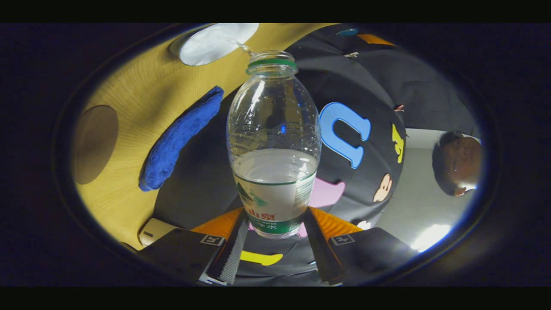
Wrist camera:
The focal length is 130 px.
does the bottle near <274, 146> exceed 4.9cm in distance from the camera
a: No
b: Yes
b: Yes
Which of these is closer to the viewer: the spot at <184, 216> or the spot at <278, 254>?
a: the spot at <278, 254>
b: the spot at <184, 216>
b: the spot at <184, 216>
From the camera, how far is the spot at <195, 202>?
a: 66.6cm
b: 18.7cm
c: 35.3cm
c: 35.3cm
Give the depth of the spot at <332, 172> relative to the camera.
a: 111.5cm
b: 51.1cm
c: 23.4cm
d: 243.2cm
b: 51.1cm
In this picture, how far from the camera is the spot at <305, 70>?
a: 79.4cm
b: 42.3cm
c: 22.6cm
b: 42.3cm
What distance is there between the spot at <195, 202> and the bottle near <274, 146>?
a: 58.6cm
b: 41.0cm
b: 41.0cm
How far is the spot at <317, 237> from me, looking through this camera?
a: 19.3cm
b: 8.8cm
b: 8.8cm
Distance from camera to the spot at <270, 197>: does it exceed 7cm?
a: Yes
b: No
a: Yes
